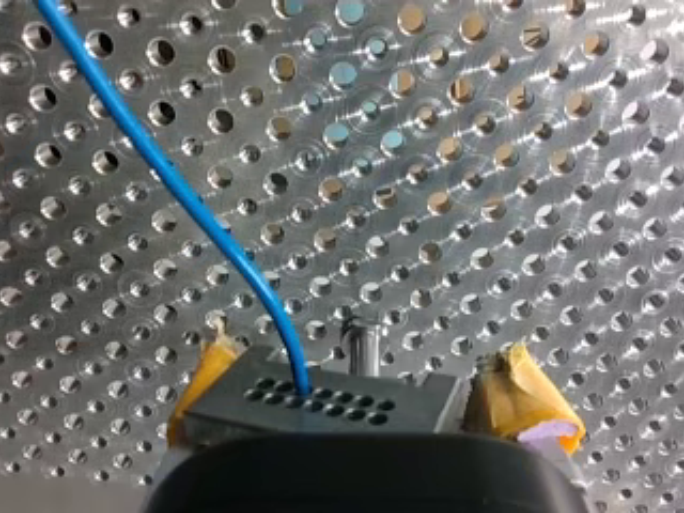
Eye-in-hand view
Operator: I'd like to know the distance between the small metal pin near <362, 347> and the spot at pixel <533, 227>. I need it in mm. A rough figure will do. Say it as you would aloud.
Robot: seventy-nine millimetres
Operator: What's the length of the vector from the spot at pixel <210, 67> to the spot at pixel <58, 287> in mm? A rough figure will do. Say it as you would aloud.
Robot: one hundred seven millimetres
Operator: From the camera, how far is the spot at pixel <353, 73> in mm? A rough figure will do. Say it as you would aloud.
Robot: two hundred seventeen millimetres
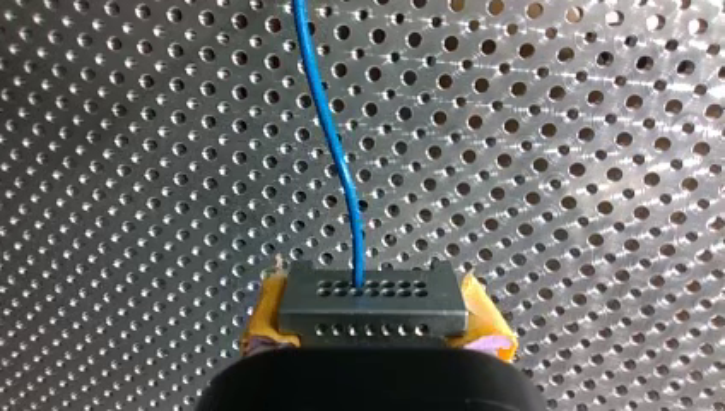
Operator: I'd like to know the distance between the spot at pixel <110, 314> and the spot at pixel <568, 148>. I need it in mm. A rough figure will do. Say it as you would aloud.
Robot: three hundred thirty-nine millimetres
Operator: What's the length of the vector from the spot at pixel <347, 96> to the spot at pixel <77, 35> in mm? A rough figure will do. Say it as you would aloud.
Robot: one hundred seventy-one millimetres
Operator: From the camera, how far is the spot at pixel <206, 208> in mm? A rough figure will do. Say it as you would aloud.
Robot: three hundred forty-one millimetres
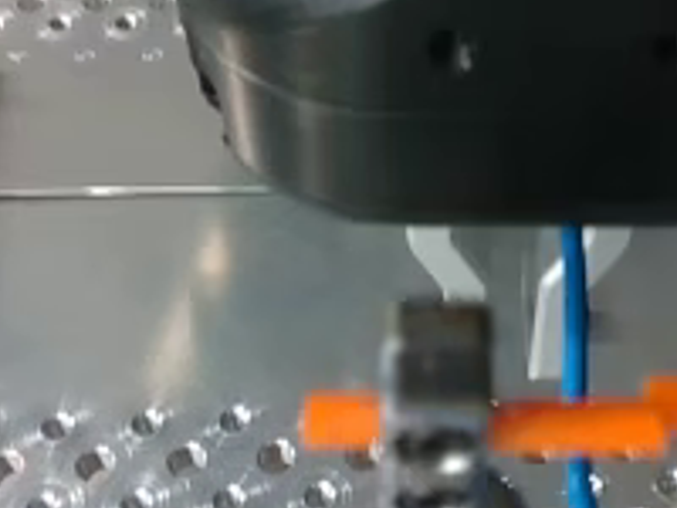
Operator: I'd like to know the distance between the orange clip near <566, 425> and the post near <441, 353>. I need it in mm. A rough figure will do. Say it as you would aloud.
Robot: nine millimetres
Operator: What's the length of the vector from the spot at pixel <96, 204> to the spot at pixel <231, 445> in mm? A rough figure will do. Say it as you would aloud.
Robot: eighty-four millimetres
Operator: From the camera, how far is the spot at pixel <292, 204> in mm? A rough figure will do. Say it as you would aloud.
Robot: two hundred eighty-one millimetres
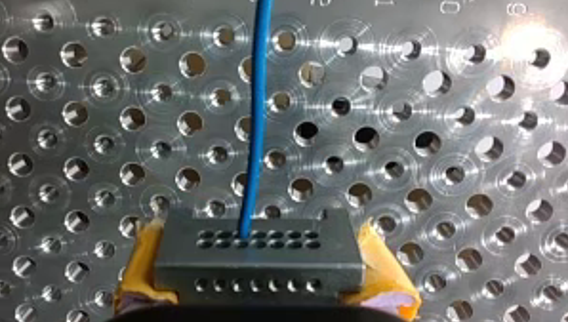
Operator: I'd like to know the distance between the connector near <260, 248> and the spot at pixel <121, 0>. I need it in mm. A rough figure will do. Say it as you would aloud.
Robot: one hundred eleven millimetres
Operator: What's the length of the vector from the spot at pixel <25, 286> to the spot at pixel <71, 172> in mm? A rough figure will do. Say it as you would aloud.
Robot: fifty millimetres
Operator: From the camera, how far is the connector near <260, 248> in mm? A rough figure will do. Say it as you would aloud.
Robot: one hundred twelve millimetres
